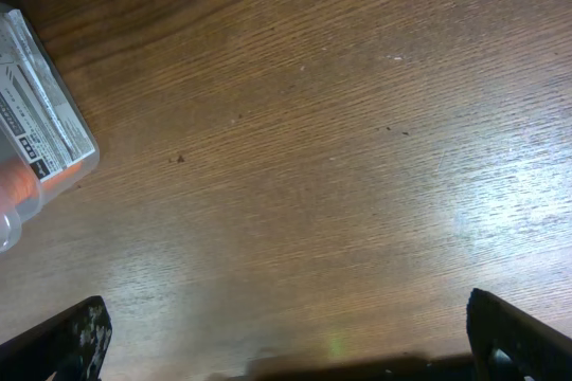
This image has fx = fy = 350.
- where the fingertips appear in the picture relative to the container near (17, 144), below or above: below
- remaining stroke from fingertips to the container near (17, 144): 100 millimetres
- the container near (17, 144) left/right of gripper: left
